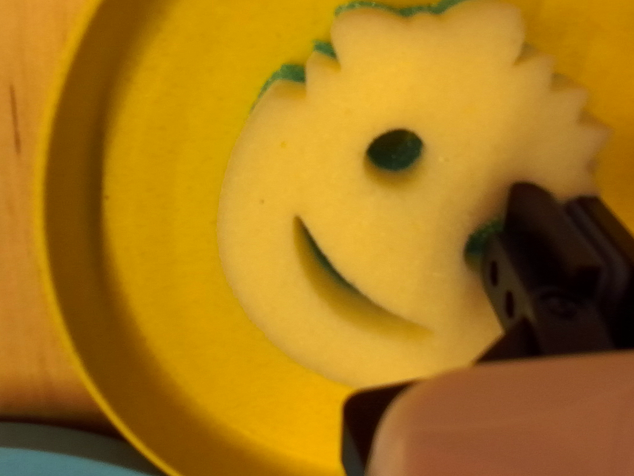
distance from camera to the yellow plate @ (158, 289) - 19.9 cm
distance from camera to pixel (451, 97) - 14.3 cm
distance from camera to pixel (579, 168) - 15.1 cm
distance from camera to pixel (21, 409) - 21.6 cm
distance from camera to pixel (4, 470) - 22.3 cm
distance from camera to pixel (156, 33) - 16.2 cm
